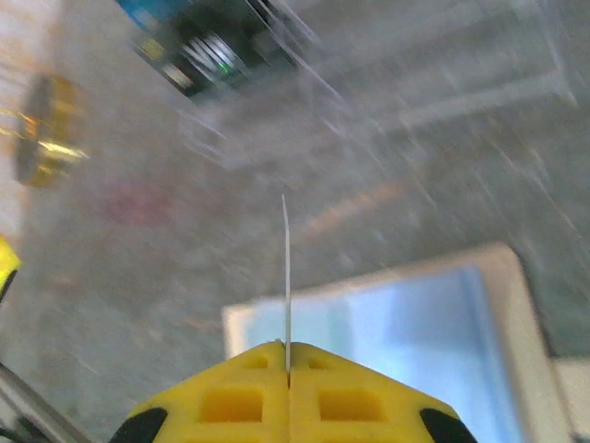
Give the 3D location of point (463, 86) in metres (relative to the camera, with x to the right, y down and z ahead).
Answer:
(0.072, -0.057, 0.173)

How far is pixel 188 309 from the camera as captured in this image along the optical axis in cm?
28.2

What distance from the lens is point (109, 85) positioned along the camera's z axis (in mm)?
431

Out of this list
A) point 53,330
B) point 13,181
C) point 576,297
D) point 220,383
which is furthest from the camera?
point 13,181

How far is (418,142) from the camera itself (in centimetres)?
18.4

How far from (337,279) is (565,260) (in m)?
0.10

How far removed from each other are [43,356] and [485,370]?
1.523 feet

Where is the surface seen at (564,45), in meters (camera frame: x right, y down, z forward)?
(0.100, -0.065, 0.149)

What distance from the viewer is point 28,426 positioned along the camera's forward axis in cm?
43.6

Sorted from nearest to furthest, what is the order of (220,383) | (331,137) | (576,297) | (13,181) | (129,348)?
(220,383) < (576,297) < (331,137) < (129,348) < (13,181)

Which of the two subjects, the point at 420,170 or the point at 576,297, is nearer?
the point at 576,297

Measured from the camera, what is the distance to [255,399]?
0.235 ft

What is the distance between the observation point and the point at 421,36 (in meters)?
0.19

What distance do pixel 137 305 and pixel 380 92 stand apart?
0.815ft

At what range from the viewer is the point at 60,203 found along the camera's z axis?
482 millimetres

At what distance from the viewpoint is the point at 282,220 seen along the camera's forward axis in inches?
9.21

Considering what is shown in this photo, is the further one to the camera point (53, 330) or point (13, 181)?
point (13, 181)

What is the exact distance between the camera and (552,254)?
0.14 m

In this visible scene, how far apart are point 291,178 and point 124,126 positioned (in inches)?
9.34

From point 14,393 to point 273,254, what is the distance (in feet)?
1.47

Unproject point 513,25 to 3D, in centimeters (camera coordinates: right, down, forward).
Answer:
(8.8, -7.9, 16.2)

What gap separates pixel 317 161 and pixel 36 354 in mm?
430
